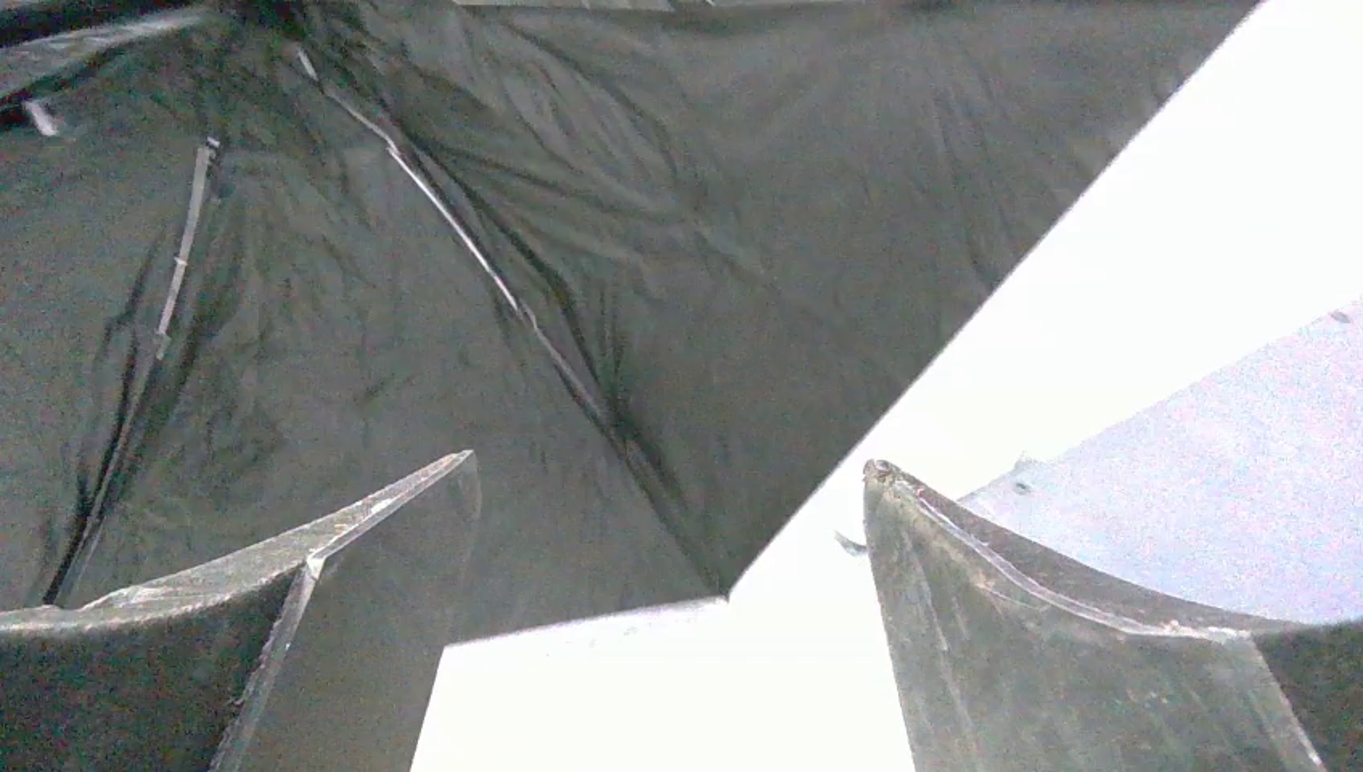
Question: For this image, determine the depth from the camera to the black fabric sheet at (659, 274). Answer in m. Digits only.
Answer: 0.433

